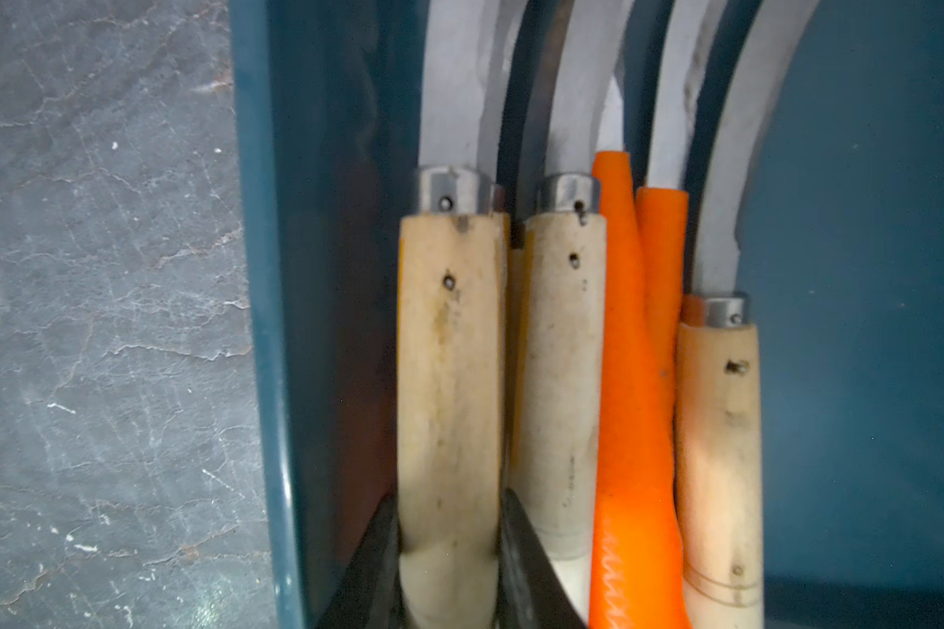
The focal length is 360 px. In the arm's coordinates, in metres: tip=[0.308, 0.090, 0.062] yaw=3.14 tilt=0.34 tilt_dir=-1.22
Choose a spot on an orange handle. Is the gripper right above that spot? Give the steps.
Orange handle: at (637, 547)
Going straight down, the gripper lands at: (450, 512)
Gap right in the picture ≈ 0.052 m
Gap up in the picture ≈ -0.014 m
Picture right, in the arm's axes = (cos(yaw), sin(yaw)) = (cos(3.14), sin(3.14)) = (-1.000, 0.002)
Picture up, in the arm's axes = (-sin(yaw), cos(yaw)) = (-0.002, -1.000)
Move = gap right × picture right + gap up × picture up = 0.052 × (-1.000, 0.002) + (-0.014) × (-0.002, -1.000) = (-0.052, 0.014) m
Goal = tip + move = (0.308, 0.090) + (-0.052, 0.014) = (0.256, 0.104) m
Distance to move = √((-0.052)² + 0.014²) = 0.054 m
Lined up (within 0.02 m)? 0.054 ≥ 0.02, so no
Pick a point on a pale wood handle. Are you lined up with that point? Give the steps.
Pale wood handle: at (451, 249)
Going straight down, the gripper lands at: (450, 512)
Gap right in the picture ≈ 0.002 m
Gap up in the picture ≈ 0.064 m
Picture right, in the arm's axes = (cos(yaw), sin(yaw)) = (cos(3.14), sin(3.14)) = (-1.000, 0.002)
Picture up, in the arm's axes = (-sin(yaw), cos(yaw)) = (-0.002, -1.000)
Move = gap right × picture right + gap up × picture up = 0.002 × (-1.000, 0.002) + 0.064 × (-0.002, -1.000) = (-0.002, -0.064) m
Goal = tip + move = (0.308, 0.090) + (-0.002, -0.064) = (0.306, 0.026) m
Distance to move = √((-0.002)² + (-0.064)²) = 0.064 m
Lined up (within 0.02 m)? 0.064 ≥ 0.02, so no
